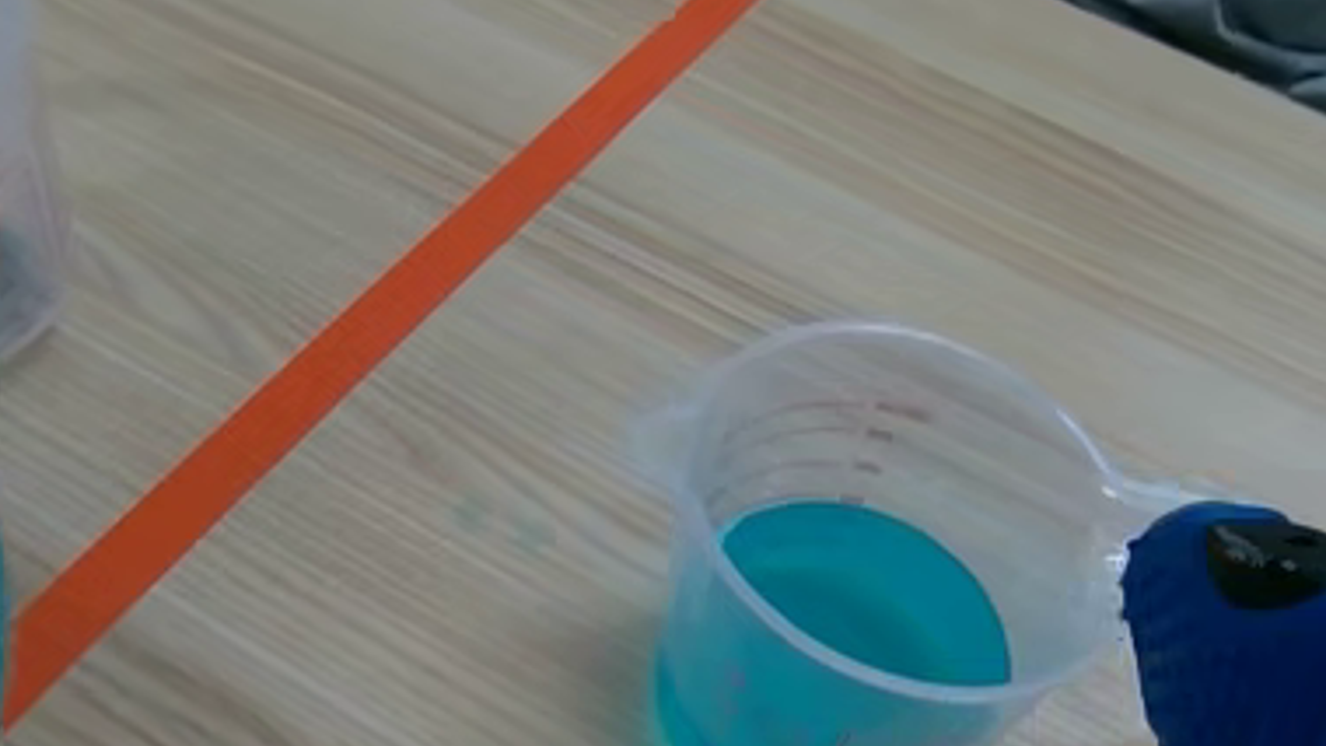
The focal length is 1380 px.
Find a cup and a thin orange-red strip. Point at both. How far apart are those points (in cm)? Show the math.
Cup: at (904, 534), depth ~ 32.4 cm
Thin orange-red strip: at (197, 492), depth ~ 35.0 cm
Offset in the image plane ~ 17.7 cm
Depth offset = 35.0 - 32.4 = 2.6 cm
Straight-line distance = sqrt(offset in the image plane**2 + depth offset**2) = sqrt(17.7**2 + 2.6**2) = 17.9 cm
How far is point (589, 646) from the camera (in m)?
0.337
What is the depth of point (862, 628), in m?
0.321
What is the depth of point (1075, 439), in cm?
28.4
